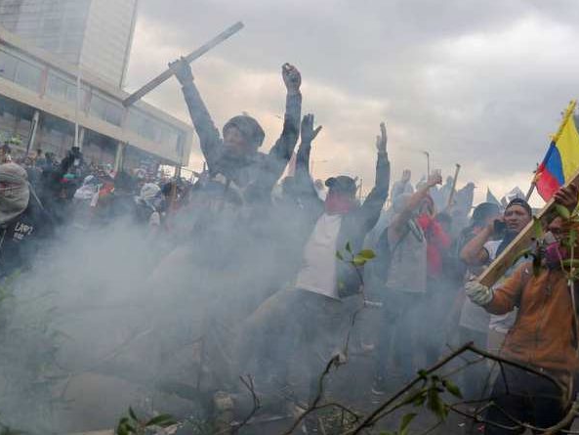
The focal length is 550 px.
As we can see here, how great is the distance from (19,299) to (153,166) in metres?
19.1

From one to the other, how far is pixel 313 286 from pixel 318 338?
69 centimetres

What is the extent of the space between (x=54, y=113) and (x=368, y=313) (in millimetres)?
30316

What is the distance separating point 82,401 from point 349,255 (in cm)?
219

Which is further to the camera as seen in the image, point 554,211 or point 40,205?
point 40,205

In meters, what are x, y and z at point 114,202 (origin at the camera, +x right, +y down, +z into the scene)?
(-2.22, -0.19, 7.08)

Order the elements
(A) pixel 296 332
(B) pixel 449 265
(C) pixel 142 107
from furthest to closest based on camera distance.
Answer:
(C) pixel 142 107 → (B) pixel 449 265 → (A) pixel 296 332

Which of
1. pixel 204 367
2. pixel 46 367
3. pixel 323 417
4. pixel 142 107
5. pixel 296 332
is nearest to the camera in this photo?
pixel 46 367

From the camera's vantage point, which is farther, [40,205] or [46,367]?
[40,205]

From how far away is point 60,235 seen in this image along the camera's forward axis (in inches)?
167

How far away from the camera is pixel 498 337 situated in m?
3.81

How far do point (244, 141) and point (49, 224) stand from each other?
1628 millimetres

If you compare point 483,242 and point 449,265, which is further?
point 449,265

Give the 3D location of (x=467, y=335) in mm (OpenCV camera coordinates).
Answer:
(1502, 998, 4647)

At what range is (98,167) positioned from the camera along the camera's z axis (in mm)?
17828

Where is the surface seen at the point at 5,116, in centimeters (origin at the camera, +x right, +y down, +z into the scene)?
(-1719, -609, 3392)

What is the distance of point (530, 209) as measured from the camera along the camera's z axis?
11.9 feet

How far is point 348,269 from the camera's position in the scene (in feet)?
14.3

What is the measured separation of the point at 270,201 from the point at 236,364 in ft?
3.85

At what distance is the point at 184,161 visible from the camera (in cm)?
5198

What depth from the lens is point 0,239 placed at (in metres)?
3.90

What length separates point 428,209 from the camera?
5.87 metres

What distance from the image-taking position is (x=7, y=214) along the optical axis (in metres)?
3.93
